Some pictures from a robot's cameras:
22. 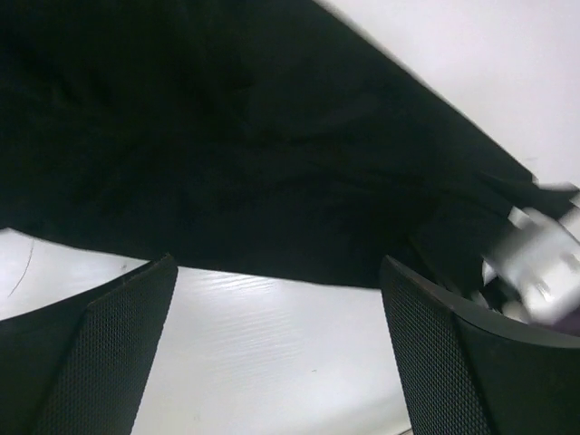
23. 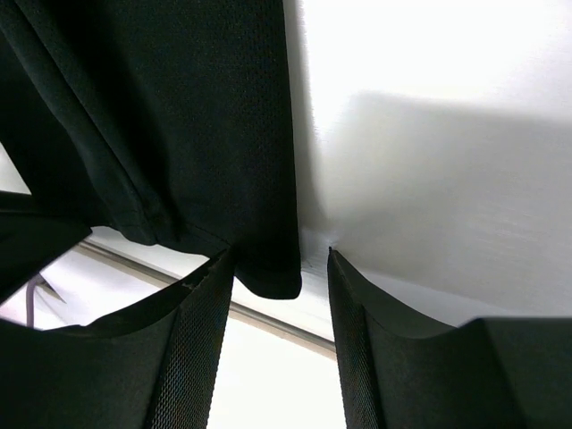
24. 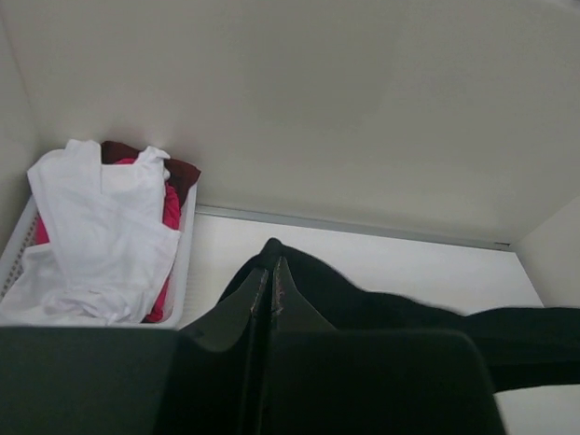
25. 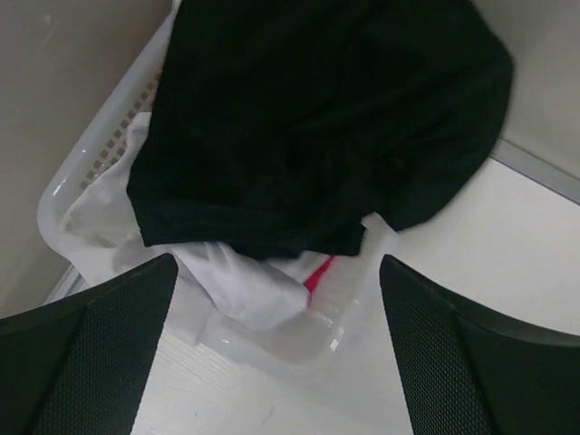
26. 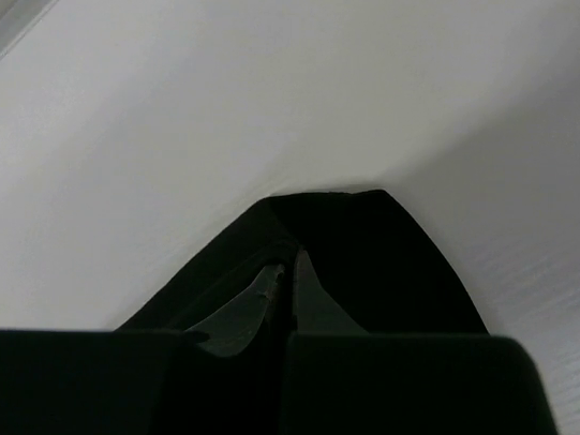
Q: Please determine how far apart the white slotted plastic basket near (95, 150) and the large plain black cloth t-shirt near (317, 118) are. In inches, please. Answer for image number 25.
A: Approximately 7.4 inches.
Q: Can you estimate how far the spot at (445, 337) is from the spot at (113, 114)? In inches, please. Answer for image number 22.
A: Somewhere around 7.9 inches.
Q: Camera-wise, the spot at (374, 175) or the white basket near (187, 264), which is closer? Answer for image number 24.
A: It's the white basket near (187, 264).
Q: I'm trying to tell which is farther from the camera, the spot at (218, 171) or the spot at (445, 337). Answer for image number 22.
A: The more distant is the spot at (218, 171).
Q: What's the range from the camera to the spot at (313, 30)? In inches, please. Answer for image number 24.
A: Looks like 21.1 inches.
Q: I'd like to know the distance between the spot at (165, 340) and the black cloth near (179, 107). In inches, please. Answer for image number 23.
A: The distance is about 3.6 inches.
